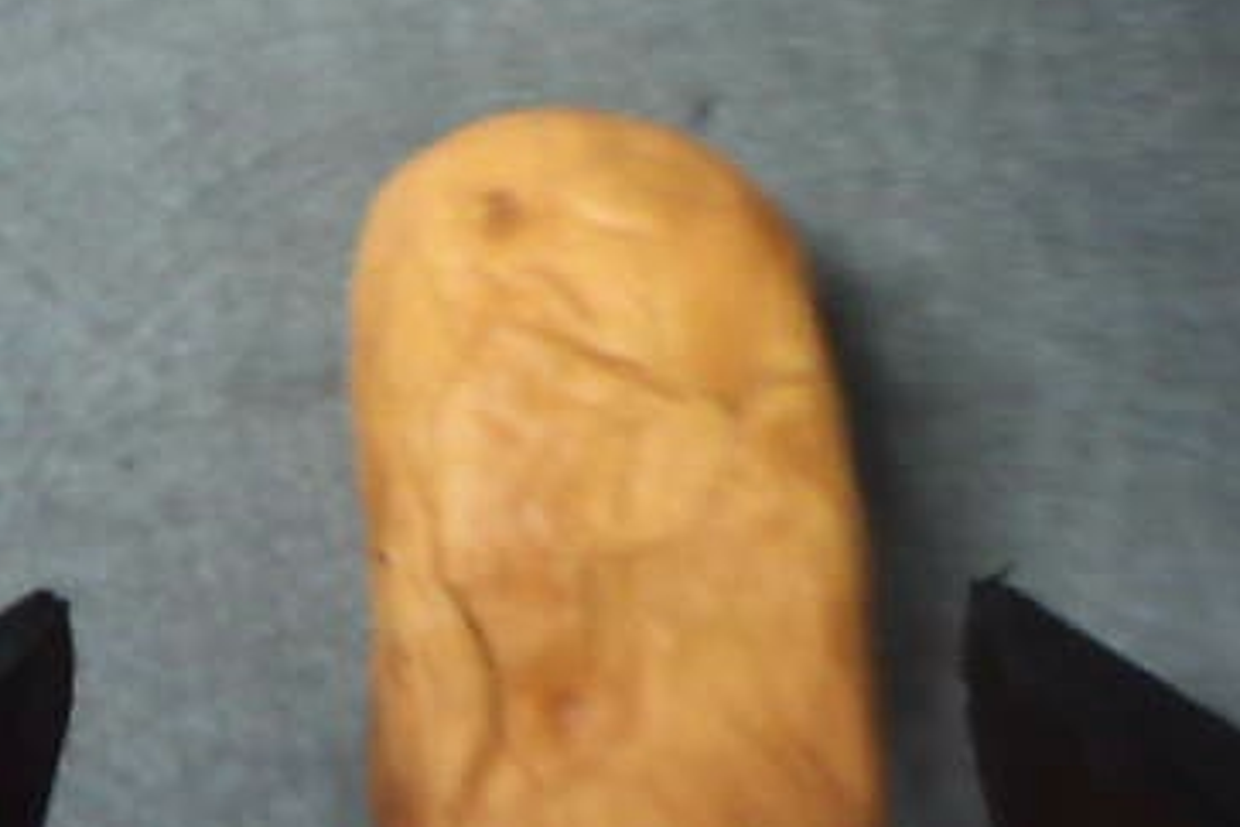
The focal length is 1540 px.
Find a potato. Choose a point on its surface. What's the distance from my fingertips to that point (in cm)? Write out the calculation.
Where the fingertips would meet: at (528, 637), depth ~ 12.3 cm
Potato: at (630, 760), depth ~ 13.2 cm
Forward = object depth - fingertip depth = 13.2 - 12.3 = 0.9 cm
Right of the fingertips ~ 0.9 cm
Down from the fingertips ~ 1.3 cm
Straight-line distance = sqrt(forward**2 + right**2 + down**2) = sqrt(0.9**2 + 0.9**2 + 1.3**2) = 1.8 cm
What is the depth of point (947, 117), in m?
0.19
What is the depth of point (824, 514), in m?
0.14
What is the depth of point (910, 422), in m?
0.18
